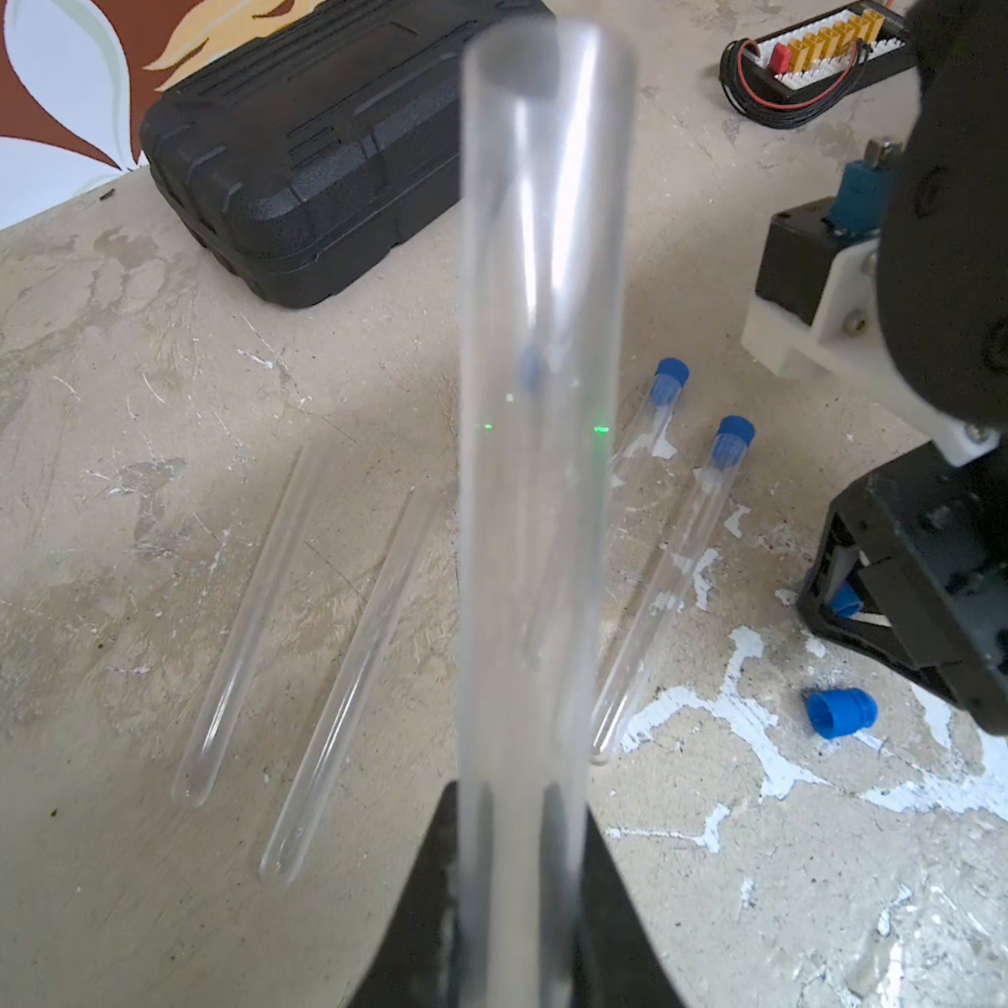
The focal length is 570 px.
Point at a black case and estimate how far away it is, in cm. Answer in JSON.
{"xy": [303, 141], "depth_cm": 29.4}
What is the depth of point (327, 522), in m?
0.269
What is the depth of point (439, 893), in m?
0.066
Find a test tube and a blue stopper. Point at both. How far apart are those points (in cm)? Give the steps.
Test tube: pixel (337, 726), depth ≈ 22.7 cm
Blue stopper: pixel (841, 711), depth ≈ 20.9 cm
Difference across the image ≈ 19.2 cm
Depth difference = 22.7 − 20.9 = 1.8 cm
Distance = √(difference across the image² + depth difference²) = √(19.2² + 1.8²) = 19.3 cm
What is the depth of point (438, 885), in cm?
6.7
